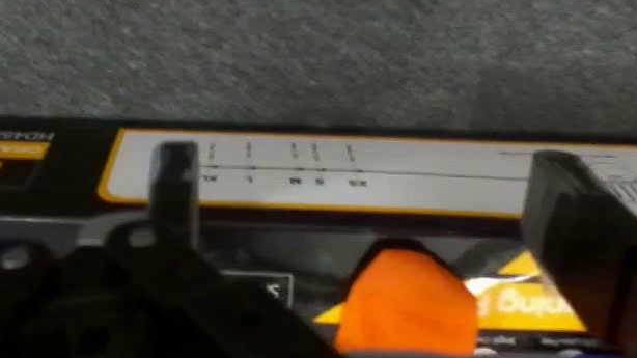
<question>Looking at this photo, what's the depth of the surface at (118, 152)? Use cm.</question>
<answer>20.6</answer>
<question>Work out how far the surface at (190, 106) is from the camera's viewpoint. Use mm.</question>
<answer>225</answer>
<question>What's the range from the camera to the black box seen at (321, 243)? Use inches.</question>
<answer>7.3</answer>
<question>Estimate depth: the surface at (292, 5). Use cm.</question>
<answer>21.3</answer>
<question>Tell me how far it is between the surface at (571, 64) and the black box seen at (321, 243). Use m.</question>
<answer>0.097</answer>
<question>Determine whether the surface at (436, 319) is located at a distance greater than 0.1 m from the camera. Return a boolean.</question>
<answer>true</answer>
